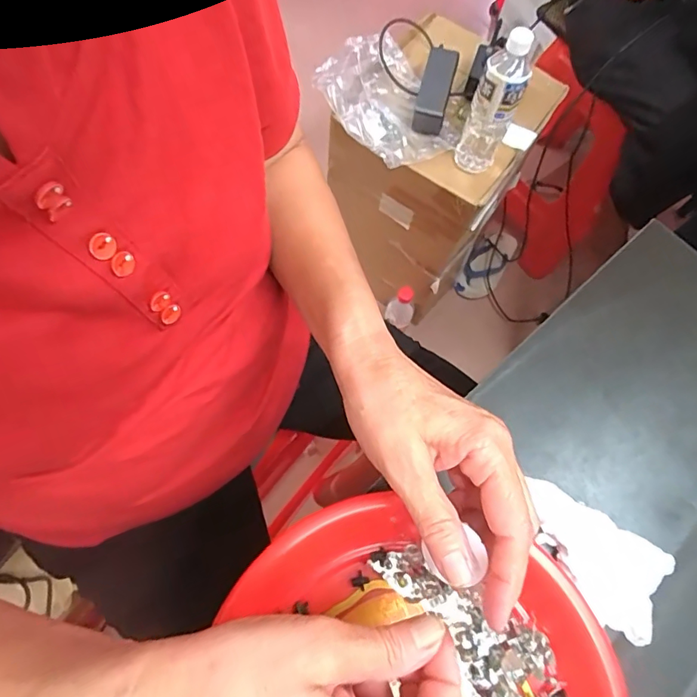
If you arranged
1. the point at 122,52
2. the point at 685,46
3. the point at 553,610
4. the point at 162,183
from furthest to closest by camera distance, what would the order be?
the point at 685,46 > the point at 553,610 > the point at 162,183 > the point at 122,52

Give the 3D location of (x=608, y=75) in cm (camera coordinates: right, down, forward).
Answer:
(42.0, -44.0, 75.8)

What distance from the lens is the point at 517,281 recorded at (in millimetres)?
1195

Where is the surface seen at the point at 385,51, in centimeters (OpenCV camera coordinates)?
(6.3, -51.2, 81.0)

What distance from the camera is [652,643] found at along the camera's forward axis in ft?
0.95

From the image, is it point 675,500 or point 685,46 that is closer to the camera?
point 675,500

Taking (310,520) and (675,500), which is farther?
(675,500)

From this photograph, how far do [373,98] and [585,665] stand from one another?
81.1 cm

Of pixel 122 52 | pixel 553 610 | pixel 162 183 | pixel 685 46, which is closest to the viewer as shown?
pixel 122 52

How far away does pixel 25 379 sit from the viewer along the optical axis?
0.759ft

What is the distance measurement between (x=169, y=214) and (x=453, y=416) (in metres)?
0.18

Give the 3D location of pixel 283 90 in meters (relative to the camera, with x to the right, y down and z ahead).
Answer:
(-0.043, -0.170, 0.310)

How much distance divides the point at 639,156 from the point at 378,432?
773 mm

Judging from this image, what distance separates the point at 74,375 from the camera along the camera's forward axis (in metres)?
0.25

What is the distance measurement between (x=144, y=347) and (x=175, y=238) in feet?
0.23

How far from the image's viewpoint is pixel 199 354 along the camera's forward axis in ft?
1.04

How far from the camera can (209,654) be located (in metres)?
0.17

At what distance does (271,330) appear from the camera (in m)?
0.38

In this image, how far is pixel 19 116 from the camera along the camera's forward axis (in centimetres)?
16.7

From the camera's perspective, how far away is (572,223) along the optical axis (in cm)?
103.4

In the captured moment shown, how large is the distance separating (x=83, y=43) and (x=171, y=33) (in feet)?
0.14

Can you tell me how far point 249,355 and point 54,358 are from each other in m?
0.14

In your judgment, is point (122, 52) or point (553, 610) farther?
point (553, 610)
